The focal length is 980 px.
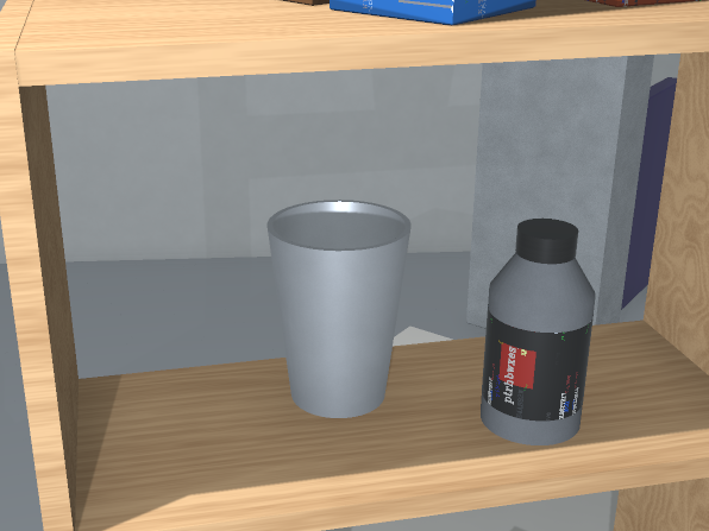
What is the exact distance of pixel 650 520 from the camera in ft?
2.19

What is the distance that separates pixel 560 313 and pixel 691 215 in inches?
5.99

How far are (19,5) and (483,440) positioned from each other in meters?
0.32

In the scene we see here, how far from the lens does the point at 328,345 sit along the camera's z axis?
0.51 m

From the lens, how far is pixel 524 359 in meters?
0.50

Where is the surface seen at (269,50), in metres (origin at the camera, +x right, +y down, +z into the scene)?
(-0.033, -0.082, 0.372)

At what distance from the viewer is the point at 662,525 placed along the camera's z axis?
2.143 feet

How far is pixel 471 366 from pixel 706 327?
5.44 inches

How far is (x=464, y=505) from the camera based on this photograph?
0.48m

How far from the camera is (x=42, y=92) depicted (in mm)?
473

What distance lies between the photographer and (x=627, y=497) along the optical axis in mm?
695

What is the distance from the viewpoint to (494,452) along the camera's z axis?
0.51 m

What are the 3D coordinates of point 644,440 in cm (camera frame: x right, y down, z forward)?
(15.2, 9.2, 52.1)

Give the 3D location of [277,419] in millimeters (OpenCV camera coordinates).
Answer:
(-42, 85, 533)

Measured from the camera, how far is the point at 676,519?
63.5cm
